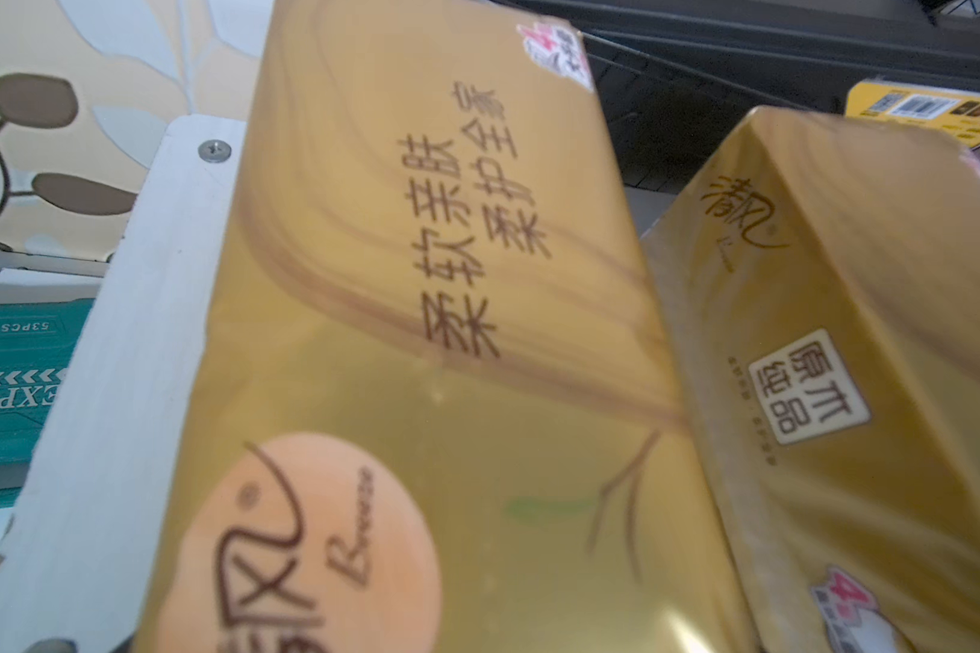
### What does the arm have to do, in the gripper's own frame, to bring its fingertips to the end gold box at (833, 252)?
101 mm right; 64 mm up; 40 mm forward

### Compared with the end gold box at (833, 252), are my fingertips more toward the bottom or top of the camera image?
bottom

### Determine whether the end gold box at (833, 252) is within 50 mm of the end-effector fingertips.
nope

